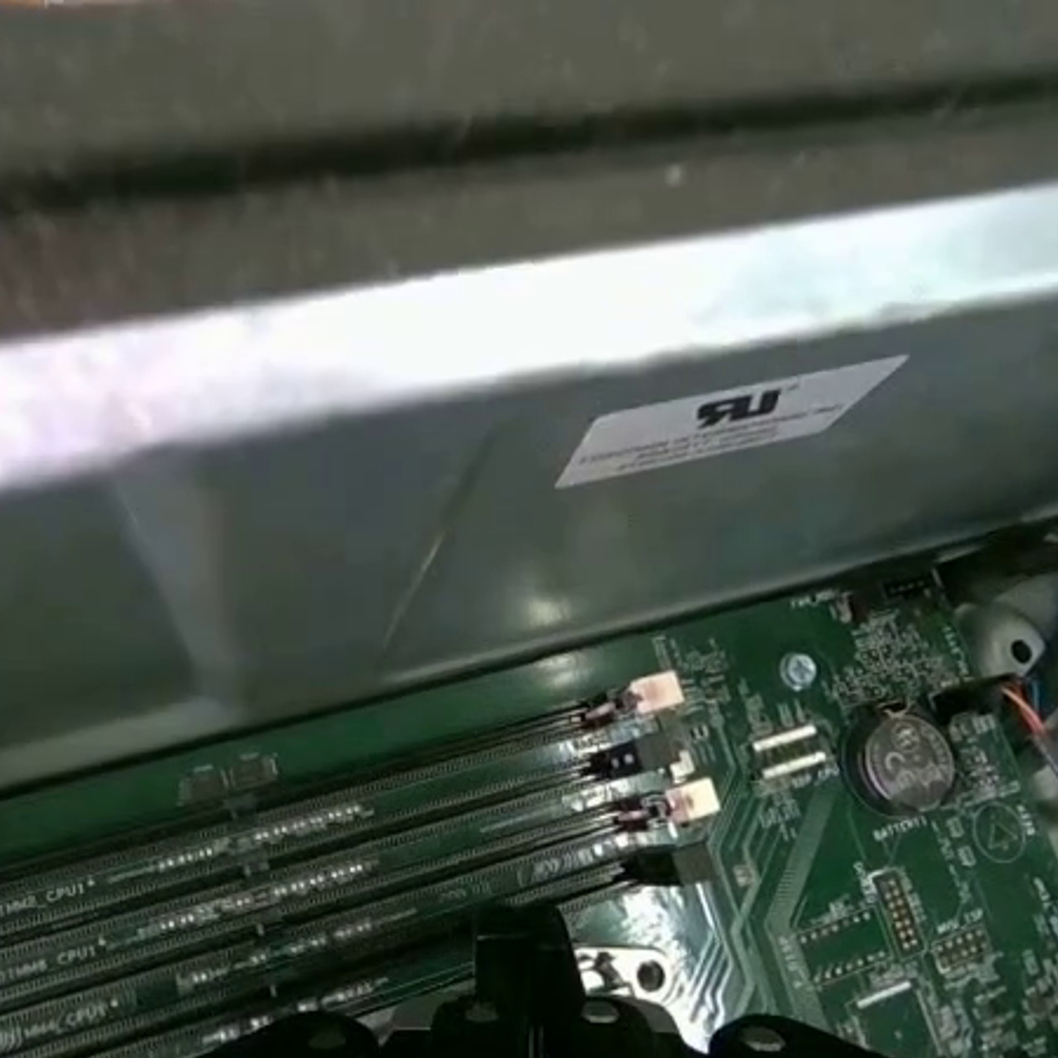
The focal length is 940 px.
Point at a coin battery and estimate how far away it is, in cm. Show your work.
Pixel: (899, 758)
Endpoints: (847, 765), (953, 765)
Apparent size = 953 - 847 = 106 px
Actual size ≈ 2.2 cm
Distance from the camera = focal length · actual size / apparent size = 940 · 2.2 / 106 = 19.5 cm
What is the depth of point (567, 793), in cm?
17.8
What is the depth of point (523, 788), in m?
0.177
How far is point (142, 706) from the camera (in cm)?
14.7
